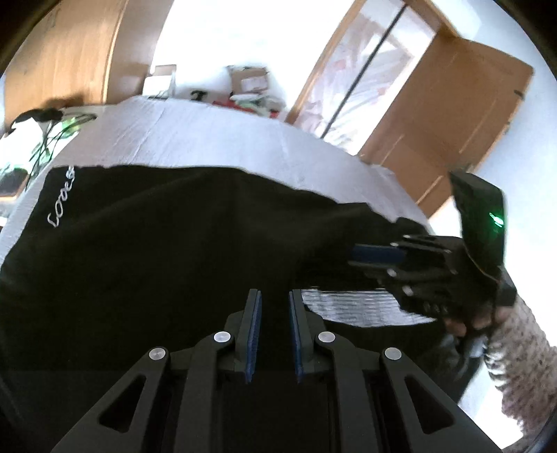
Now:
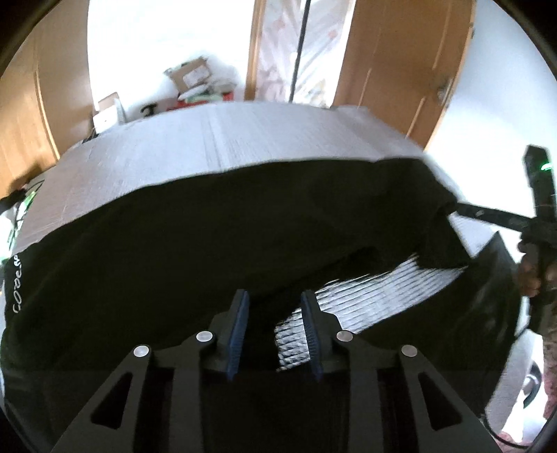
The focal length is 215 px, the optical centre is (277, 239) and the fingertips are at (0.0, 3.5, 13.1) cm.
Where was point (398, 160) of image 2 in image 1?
[407, 222]
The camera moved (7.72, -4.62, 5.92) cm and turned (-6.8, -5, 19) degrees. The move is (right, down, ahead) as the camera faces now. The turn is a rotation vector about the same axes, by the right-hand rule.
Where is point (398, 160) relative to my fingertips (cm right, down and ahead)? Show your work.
In image 1: (407, 222)
Lens distortion: too large to triangulate
Estimated depth ≈ 26.1 cm
Right of the camera ≈ 17.6 cm
Down from the camera ≈ -11.4 cm
From the fingertips = (right, down, depth) - fingertips = (17.6, -11.4, 26.1) - (0.0, 3.5, 13.1) = (17.6, -14.9, 13.0) cm
Would closing now pinch that exact spot? no
